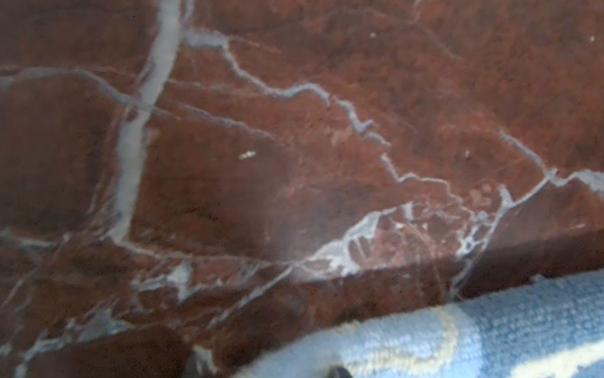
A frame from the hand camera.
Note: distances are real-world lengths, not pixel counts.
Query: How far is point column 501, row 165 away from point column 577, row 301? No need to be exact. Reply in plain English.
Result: They're about 4 centimeters apart.
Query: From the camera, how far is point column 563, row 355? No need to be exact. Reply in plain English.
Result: Point column 563, row 355 sits about 12 centimeters away.
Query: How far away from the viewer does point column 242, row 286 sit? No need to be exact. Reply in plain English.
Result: It's about 10 centimeters away.
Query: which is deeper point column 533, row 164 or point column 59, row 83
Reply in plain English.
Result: Point column 533, row 164 sits farther back.
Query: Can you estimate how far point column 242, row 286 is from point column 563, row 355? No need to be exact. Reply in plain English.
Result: About 9 centimeters apart.
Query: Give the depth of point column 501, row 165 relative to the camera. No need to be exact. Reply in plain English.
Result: About 12 centimeters from the camera.
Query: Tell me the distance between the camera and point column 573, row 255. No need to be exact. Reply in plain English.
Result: Point column 573, row 255 sits about 13 centimeters away.
